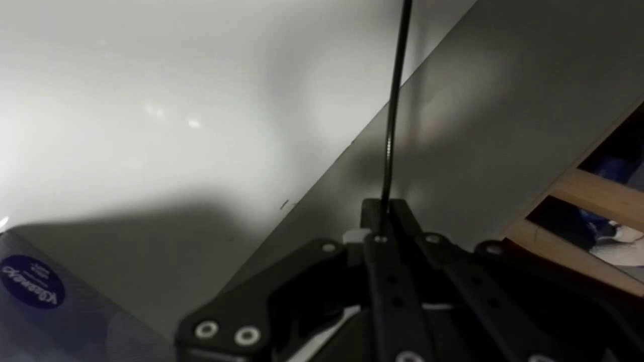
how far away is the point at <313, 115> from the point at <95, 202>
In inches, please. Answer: roughly 5 in
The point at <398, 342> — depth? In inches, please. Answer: roughly 3 in
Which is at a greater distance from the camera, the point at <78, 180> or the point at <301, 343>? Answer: the point at <78, 180>
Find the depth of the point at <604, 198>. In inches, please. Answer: roughly 13 in
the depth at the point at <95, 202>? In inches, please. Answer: roughly 7 in
